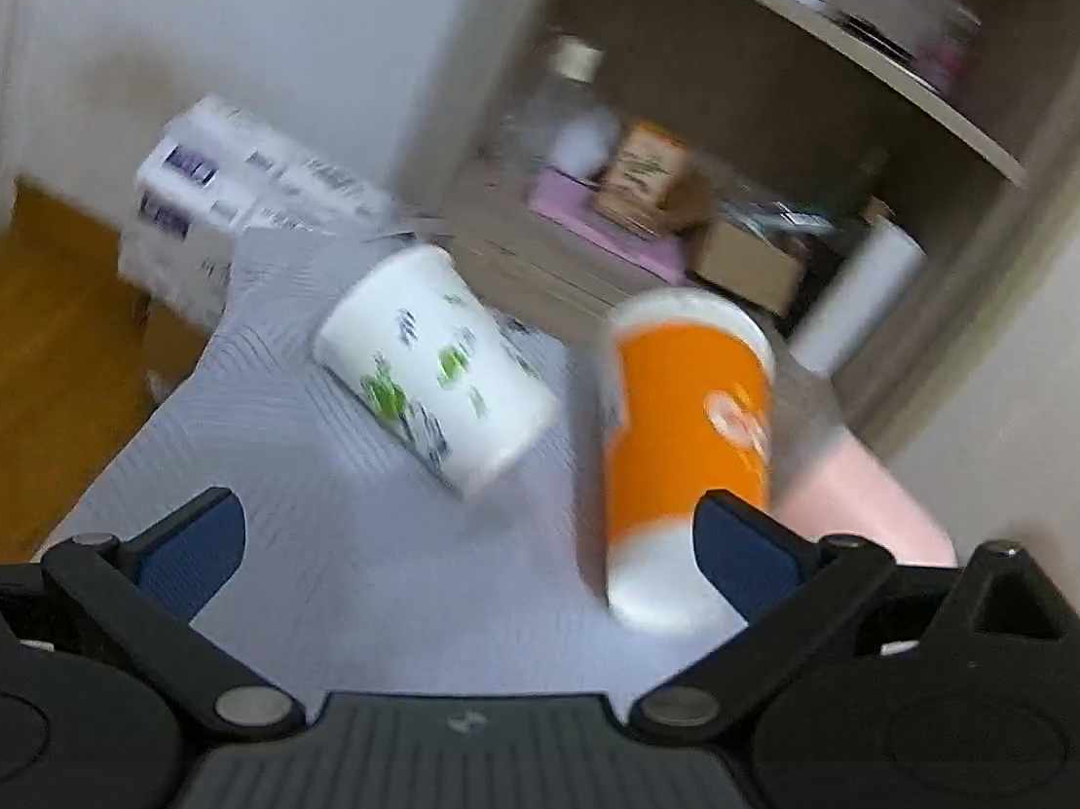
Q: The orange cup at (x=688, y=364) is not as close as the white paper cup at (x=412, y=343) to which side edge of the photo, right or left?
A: left
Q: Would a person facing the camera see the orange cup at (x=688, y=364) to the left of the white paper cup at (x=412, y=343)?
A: yes
